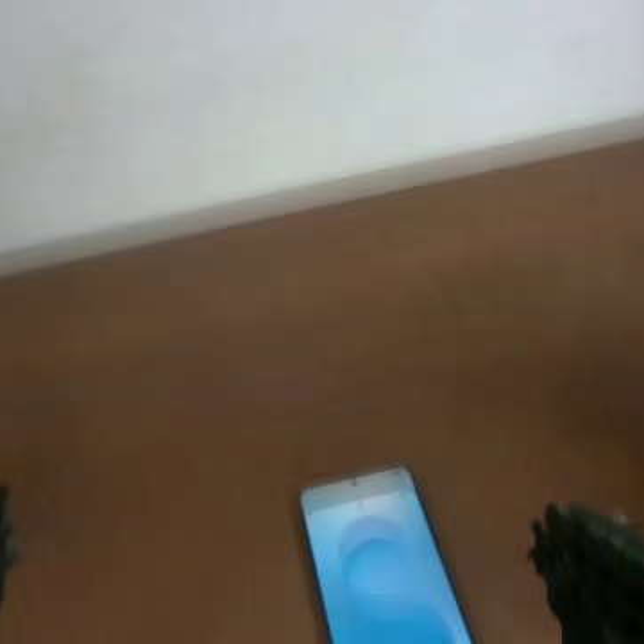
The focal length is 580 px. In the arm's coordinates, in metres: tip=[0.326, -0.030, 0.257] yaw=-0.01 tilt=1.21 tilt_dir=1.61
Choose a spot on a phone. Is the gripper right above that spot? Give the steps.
Phone: at (381, 575)
Spot straight below the gripper: below the picture
Error right in the picture ≈ 0.025 m
Error up in the picture ≈ 0.084 m
Picture right, in the arm's axes = (cos(yaw), sin(yaw)) = (cos(-0.01), sin(-0.01)) = (1.000, -0.010)
Picture up, in the arm's axes = (-sin(yaw), cos(yaw)) = (0.010, 1.000)
Move = error right * picture right + error up * picture up = 0.025 * (1.000, -0.010) + 0.084 * (0.010, 1.000) = (0.026, 0.084) m
New position = tip + move = (0.326, -0.030) + (0.026, 0.084) = (0.352, 0.054) m
Distance to move = sqrt(0.026^2 + 0.084^2) = 0.088 m
Lined up (within 0.02 m)? 0.088 >= 0.02, so no
